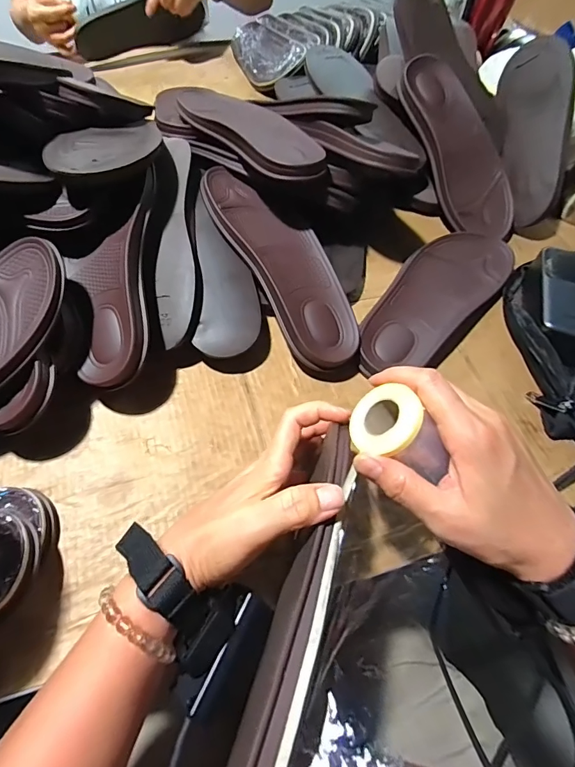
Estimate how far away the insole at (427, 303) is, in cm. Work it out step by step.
Endpoints: (488, 238), (369, 375)
Real span ≈ 20.4 cm
Span in pixels = √((488 − 369)² + (375 − 238)²) = 181 px
Focal length ≈ 400 px
Distance = focal length × real span / span in pixels = 400 × 20.4 / 181 = 45.1 cm
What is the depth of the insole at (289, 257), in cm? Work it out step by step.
Endpoints: (220, 167), (340, 368)
Real span ≈ 25.2 cm
Span in pixels = √((340 − 220)² + (368 − 167)²) = 234 px
Distance = focal length × real span / span in pixels = 400 × 25.2 / 234 = 43.1 cm
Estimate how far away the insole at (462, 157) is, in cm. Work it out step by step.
Endpoints: (422, 54), (492, 238)
Real span ≈ 26.4 cm
Span in pixels = √((492 − 422)² + (238 − 54)²) = 197 px
Distance = focal length × real span / span in pixels = 400 × 26.4 / 197 = 53.6 cm
